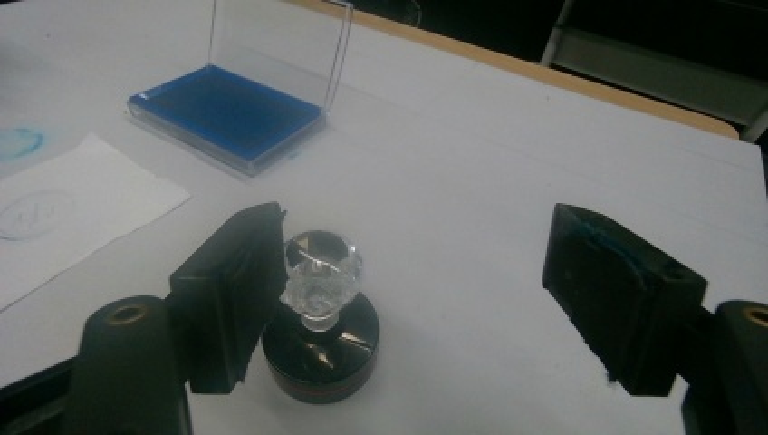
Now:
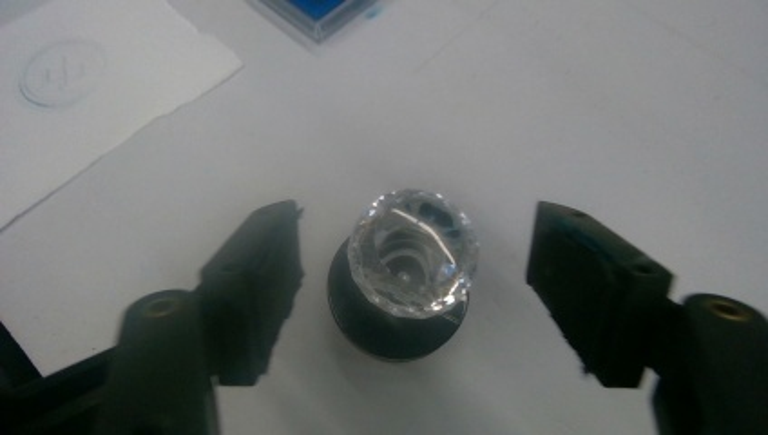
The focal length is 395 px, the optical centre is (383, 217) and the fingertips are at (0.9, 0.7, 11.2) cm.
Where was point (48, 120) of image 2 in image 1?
[16, 249]
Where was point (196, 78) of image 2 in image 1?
[152, 208]
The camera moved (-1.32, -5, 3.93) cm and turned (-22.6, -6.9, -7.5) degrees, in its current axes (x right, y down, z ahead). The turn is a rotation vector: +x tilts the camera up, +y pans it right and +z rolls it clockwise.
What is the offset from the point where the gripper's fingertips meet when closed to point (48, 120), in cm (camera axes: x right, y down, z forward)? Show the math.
Same point in image 1: (16, 249)
Lens distortion: small
Corrected for the turn = (16, 249) rotated by (22.6, 6.9, 7.5) degrees = (84, 49)
Disparity in y = 49 - 120 = -71 px
Pixels from centre = 49 - 217 = -168 px
Depth = (focal length × move down - pixels from centre × move ahead) / disparity = (395 × (-5) - (-168) × 3.93) / (-71) = (-1975 - (-660.24)) / (-71) = -1314.76 / (-71) = 18.5 cm
Right of the camera ≈ -15.9 cm
Down from the camera ≈ -4.6 cm
From the fingertips = (right, down, depth) - fingertips = (-15.9, -4.6, 18.5) - (0.9, 0.7, 11.2) = (-16.8, -5.3, 7.3) cm
If I closed now, would that point be between the fingertips? no
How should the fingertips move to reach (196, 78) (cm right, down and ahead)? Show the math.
Same point in image 1: (152, 208)
Lens distortion: small
Corrected for the turn = (152, 208) rotated by (22.6, 6.9, 7.5) degrees = (206, 18)
Disparity in y = 18 - 78 = -60 px
Pixels from centre = 18 - 217 = -199 px
Depth = (focal length × move down - pixels from centre × move ahead) / disparity = (395 × (-5) - (-199) × 3.93) / (-60) = (-1975 - (-782.07)) / (-60) = -1192.93 / (-60) = 19.9 cm
Right of the camera = (x - centre x) × depth / focal length = (196 - 383) × 19.9 / 395 = -9.4 cm
Down from the camera = (y - centre y) × depth / focal length = (78 - 217) × 19.9 / 395 = -7.0 cm
From the fingertips = (right, down, depth) - fingertips = (-9.4, -7.0, 19.9) - (0.9, 0.7, 11.2) = (-10.3, -7.7, 8.7) cm
If I closed now, would that point be between the fingertips? no
